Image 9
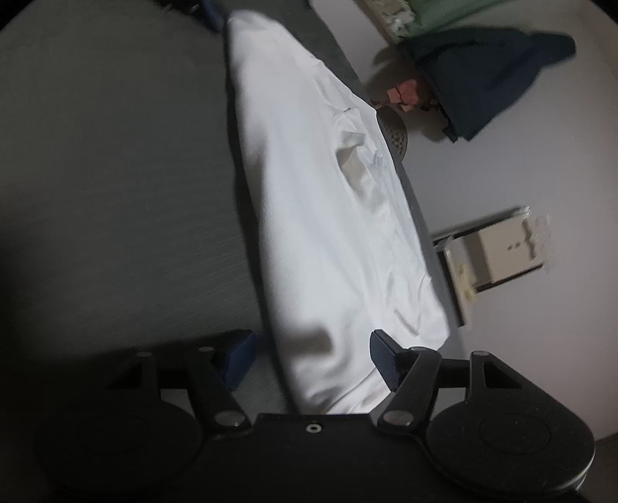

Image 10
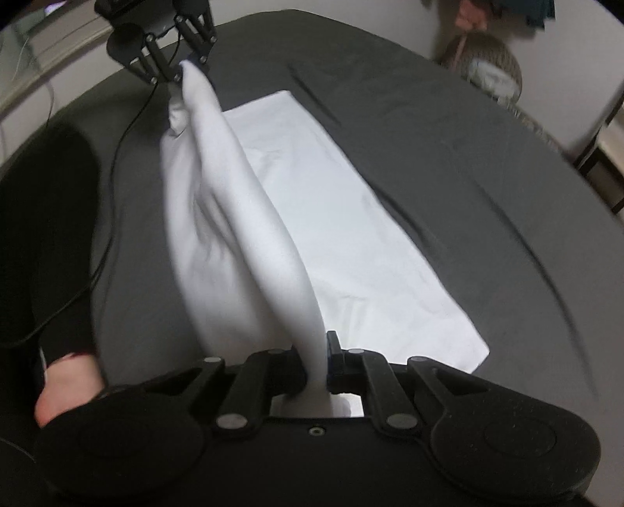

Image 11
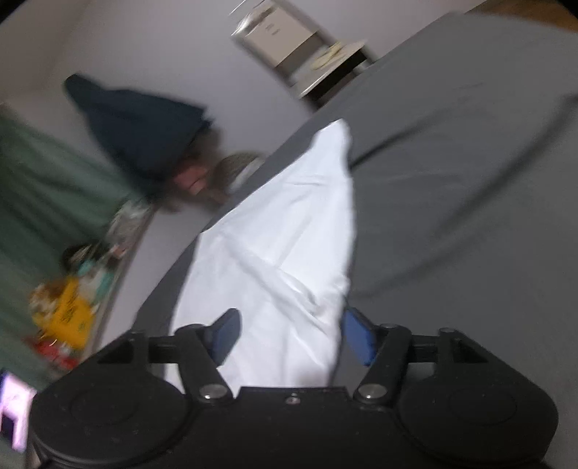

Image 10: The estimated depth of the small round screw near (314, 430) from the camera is 2.3 in.
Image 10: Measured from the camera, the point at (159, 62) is 8.5 in away.
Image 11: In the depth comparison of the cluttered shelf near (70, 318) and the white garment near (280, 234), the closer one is the white garment.
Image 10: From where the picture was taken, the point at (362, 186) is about 12.9 in away.
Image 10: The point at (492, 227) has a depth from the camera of 13.1 in.
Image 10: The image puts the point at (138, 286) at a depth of 11.3 in.
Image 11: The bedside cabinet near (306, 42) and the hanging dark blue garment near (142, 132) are 40.0 in apart.
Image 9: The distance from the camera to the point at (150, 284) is 4.9 in.
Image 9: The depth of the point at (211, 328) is 5.7 in.
